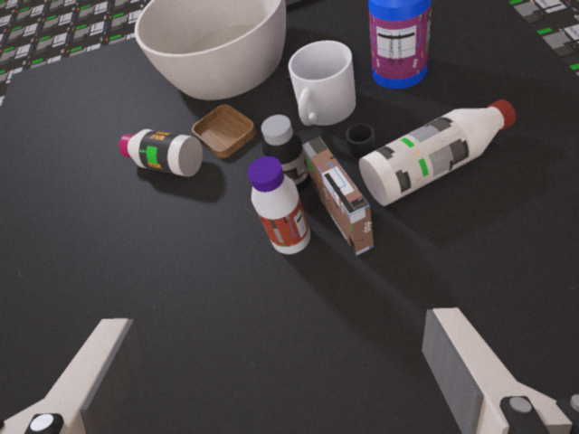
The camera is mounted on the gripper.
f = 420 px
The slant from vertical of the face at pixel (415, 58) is 0 deg.
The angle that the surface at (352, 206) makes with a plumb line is 89 deg.
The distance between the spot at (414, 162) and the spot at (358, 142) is 82mm.
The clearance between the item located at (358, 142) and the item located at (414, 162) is 26mm.
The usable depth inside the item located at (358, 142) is 21mm.
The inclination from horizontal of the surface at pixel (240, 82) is 71 deg.
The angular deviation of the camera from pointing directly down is 36 deg.
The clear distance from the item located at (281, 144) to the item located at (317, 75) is 40mm.
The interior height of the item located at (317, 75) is 65mm.
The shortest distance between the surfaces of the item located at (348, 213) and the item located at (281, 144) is 9mm.
